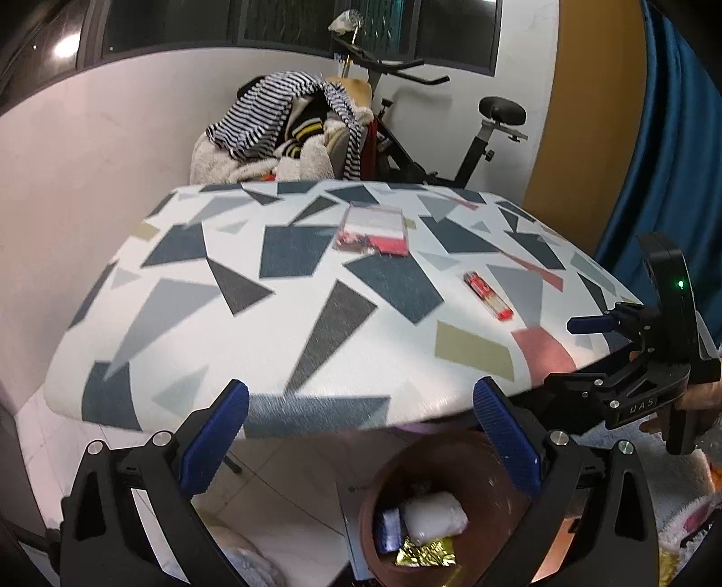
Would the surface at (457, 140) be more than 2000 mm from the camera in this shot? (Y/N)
N.

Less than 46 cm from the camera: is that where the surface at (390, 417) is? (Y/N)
Y.

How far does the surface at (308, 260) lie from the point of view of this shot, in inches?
Approximately 13.7 in.

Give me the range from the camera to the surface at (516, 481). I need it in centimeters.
Approximately 6.6 cm.

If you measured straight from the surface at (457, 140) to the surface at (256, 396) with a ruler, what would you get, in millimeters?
Approximately 1448 mm.

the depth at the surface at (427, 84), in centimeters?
Approximately 105.2 cm.

